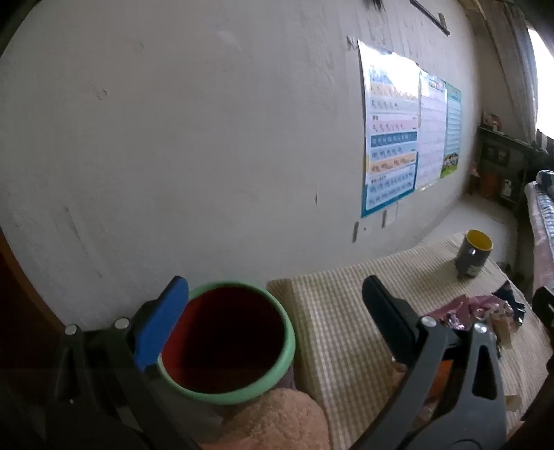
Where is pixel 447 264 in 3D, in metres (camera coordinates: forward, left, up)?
(0.386, -0.421, -0.113)

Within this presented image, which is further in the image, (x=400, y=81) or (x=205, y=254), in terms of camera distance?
(x=400, y=81)

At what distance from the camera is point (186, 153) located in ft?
1.219

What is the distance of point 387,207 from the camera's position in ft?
2.537

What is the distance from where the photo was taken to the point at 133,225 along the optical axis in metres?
0.370

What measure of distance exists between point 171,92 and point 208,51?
10.8 centimetres

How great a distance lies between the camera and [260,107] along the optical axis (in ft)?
1.309

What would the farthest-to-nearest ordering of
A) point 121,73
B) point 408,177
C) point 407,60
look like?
point 408,177 > point 407,60 > point 121,73

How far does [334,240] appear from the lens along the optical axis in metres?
0.686

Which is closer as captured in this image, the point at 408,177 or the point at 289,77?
the point at 289,77

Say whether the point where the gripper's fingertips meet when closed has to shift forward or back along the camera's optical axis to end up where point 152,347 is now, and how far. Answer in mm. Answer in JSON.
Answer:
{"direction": "back", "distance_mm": 62}

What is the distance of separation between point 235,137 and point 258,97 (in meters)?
0.099

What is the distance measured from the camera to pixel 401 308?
0.075 meters

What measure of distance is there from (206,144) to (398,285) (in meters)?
0.479

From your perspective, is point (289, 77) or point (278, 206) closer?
point (289, 77)

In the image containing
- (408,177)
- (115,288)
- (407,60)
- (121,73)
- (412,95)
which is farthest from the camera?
(408,177)

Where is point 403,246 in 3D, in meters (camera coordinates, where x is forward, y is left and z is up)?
(1.026, -0.710, -0.159)

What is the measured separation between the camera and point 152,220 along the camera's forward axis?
15.29 inches

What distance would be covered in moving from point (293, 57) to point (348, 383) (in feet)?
2.037

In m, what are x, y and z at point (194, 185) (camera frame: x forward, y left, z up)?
(0.406, 0.163, 0.066)

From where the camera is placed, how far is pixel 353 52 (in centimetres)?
42.6

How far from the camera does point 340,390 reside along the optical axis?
0.719 ft

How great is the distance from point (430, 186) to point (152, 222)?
126.2 centimetres

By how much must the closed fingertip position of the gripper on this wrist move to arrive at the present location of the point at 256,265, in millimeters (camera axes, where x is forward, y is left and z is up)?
(441, 52, -95)

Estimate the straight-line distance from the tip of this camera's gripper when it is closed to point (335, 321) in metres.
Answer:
0.273

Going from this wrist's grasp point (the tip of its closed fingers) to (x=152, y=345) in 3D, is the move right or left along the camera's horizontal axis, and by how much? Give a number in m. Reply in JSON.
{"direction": "left", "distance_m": 0.053}

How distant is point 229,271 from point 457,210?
1.885 m
